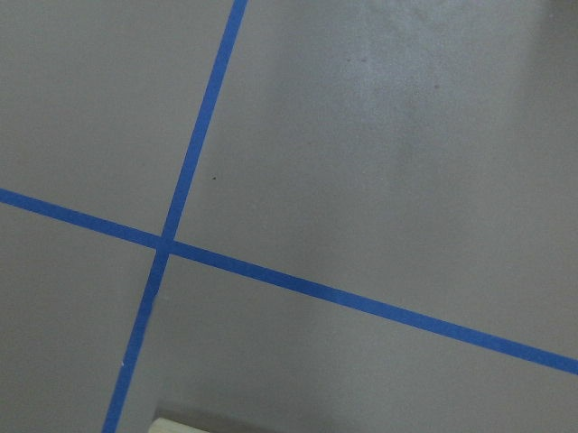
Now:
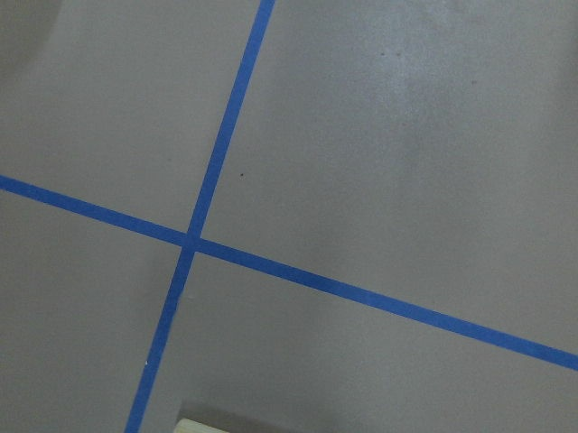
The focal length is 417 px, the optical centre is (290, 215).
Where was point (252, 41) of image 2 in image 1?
[223, 49]
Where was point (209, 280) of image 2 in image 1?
[183, 282]
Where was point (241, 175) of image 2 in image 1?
[214, 178]
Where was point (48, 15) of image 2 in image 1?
[23, 24]
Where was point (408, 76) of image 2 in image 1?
[374, 81]
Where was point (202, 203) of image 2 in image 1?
[176, 206]
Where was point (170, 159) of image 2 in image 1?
[144, 163]
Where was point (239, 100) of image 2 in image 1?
[211, 106]
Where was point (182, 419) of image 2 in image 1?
[159, 419]
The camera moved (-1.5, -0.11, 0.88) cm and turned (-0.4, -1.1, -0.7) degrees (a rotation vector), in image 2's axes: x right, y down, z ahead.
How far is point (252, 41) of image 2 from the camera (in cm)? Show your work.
Same point in image 1: (223, 49)
Lens distortion: small
Corrected for the turn = (223, 49) rotated by (0.4, 1.1, 0.7) degrees = (233, 45)
Disparity in x = 233 - 252 = -19 px
Pixels from centre = 233 - 290 = -57 px
Depth = (focal length × move right - pixels from centre × move ahead) / disparity = (417 × (-1.5) - (-57) × 0.88) / (-19) = (-625.5 - (-50.16)) / (-19) = -575.34 / (-19) = 30.3 cm
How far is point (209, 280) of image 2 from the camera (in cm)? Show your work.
Same point in image 1: (183, 282)
Lens distortion: small
Corrected for the turn = (183, 282) rotated by (0.4, 1.1, 0.7) degrees = (191, 277)
Disparity in x = 191 - 209 = -18 px
Pixels from centre = 191 - 290 = -99 px
Depth = (focal length × move right - pixels from centre × move ahead) / disparity = (417 × (-1.5) - (-99) × 0.88) / (-18) = (-625.5 - (-87.12)) / (-18) = -538.38 / (-18) = 29.9 cm
